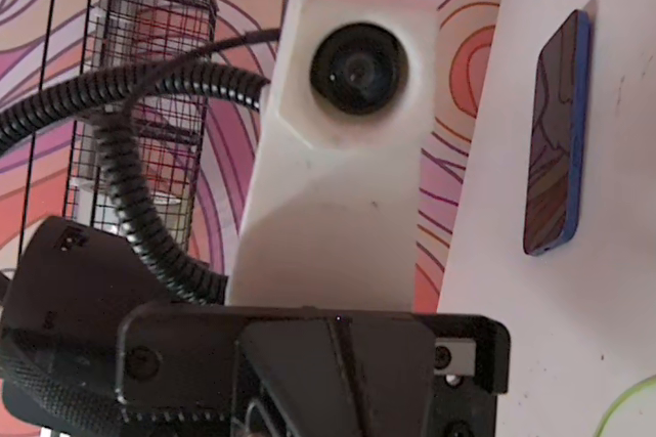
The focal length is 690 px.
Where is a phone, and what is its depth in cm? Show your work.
Position in the image: (567, 54)
Edges: (549, 249), (566, 18)
Apparent size = √((566 − 549)² + (249 − 18)²) = 232 px
Physical size ≈ 15.5 cm
Depth = focal length × physical size / apparent size = 690 × 15.5 / 232 = 46.1 cm
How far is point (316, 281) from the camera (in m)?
0.182
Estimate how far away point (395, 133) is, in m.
0.167
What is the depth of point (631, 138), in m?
0.380
